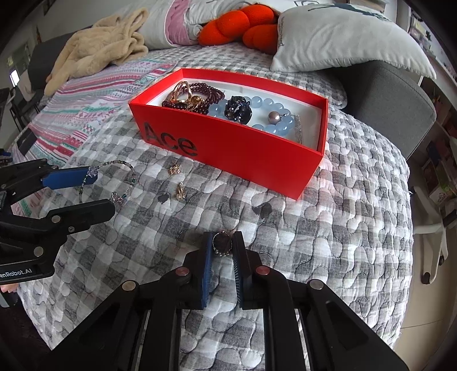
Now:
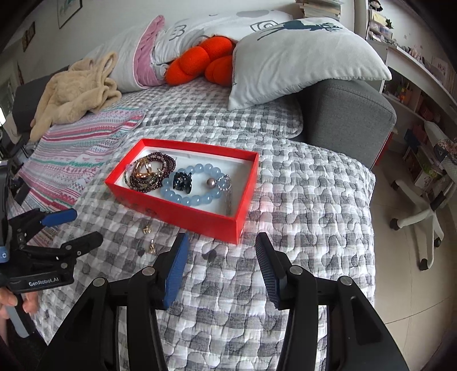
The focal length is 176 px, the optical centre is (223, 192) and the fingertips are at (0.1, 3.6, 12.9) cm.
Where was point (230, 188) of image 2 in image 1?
[299, 125]
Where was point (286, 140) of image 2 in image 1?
[334, 108]
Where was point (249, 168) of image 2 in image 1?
[317, 113]
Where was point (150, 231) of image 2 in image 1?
[179, 171]
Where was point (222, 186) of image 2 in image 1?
[289, 123]
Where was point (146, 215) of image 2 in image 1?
[176, 152]
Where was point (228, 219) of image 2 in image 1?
[310, 150]
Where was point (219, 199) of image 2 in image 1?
[287, 134]
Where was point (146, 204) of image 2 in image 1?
[184, 132]
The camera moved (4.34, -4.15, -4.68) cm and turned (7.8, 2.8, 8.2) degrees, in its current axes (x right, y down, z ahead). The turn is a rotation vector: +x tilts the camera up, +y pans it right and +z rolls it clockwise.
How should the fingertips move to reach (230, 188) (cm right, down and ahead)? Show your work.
In image 1: (299, 125)
Lens distortion: too large to triangulate
Estimated depth ≈ 18.9 cm
Right of the camera = (x - centre x) × depth / focal length = (230 - 223) × 18.9 / 176 = 0.8 cm
Down from the camera = (y - centre y) × depth / focal length = (188 - 192) × 18.9 / 176 = -0.4 cm
Offset = (right, down, depth) - fingertips = (0.8, -0.4, 18.9) - (0.1, 3.6, 12.9) = (0.7, -4.0, 6.0) cm
Between the fingers? no
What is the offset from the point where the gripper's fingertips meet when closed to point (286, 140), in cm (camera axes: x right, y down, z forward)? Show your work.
In image 1: (334, 108)
Lens distortion: too large to triangulate
Estimated depth ≈ 32.0 cm
Right of the camera ≈ 12.4 cm
Down from the camera ≈ -10.2 cm
Offset = (right, down, depth) - fingertips = (12.4, -10.2, 32.0) - (0.1, 3.6, 12.9) = (12.3, -13.8, 19.1) cm
Between the fingers? no
